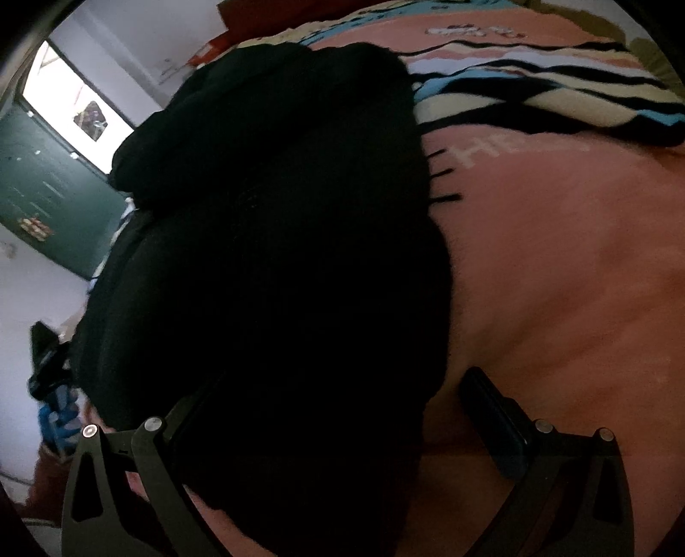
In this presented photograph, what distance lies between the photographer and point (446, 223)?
107mm

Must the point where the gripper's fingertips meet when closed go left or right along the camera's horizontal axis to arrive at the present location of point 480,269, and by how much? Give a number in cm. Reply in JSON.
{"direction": "right", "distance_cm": 5.1}

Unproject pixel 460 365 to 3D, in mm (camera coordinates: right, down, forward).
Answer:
(44, 29, 95)

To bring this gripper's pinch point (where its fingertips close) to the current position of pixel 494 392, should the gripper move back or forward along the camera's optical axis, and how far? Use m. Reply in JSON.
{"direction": "back", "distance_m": 0.049}

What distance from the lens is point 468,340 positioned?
0.094m

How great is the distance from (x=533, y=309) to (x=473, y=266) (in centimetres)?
3.0

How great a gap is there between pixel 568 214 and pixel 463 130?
3.71 inches

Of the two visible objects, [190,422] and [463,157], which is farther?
[463,157]

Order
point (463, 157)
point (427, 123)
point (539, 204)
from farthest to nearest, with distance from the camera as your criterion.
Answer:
point (427, 123)
point (463, 157)
point (539, 204)

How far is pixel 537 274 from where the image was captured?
0.083 m

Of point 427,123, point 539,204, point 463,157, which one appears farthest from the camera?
point 427,123

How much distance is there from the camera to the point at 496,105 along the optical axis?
148 mm

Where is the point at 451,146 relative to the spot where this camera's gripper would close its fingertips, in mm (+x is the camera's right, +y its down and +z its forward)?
(61, -122, 2)

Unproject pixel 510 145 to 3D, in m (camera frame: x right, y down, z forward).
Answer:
(0.097, -0.087, 0.117)

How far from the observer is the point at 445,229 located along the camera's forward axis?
10.6 centimetres

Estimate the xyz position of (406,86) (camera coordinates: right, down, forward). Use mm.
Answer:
(58, -204, 200)

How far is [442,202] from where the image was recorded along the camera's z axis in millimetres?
113

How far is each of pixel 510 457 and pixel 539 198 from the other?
108mm

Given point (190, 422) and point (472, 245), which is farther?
point (472, 245)

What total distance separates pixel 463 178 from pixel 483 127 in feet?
0.239

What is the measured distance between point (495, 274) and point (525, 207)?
0.126 feet

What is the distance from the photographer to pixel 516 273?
0.087 meters

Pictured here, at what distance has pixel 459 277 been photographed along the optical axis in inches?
3.87

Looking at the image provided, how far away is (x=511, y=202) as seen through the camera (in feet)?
0.321

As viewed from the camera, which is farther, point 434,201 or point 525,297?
point 434,201

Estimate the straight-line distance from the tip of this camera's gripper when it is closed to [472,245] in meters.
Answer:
0.080

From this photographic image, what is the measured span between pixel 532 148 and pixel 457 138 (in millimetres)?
49
